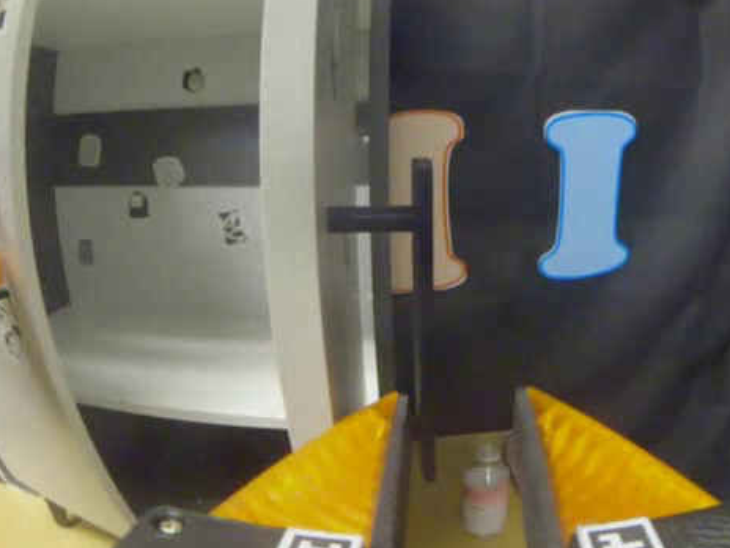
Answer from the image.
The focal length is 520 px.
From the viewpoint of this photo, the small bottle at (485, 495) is 26.2 in away.
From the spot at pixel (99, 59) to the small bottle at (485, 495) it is 36.9 in.
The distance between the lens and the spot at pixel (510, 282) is 32.9 in.
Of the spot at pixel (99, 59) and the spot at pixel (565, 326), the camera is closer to the spot at pixel (99, 59).
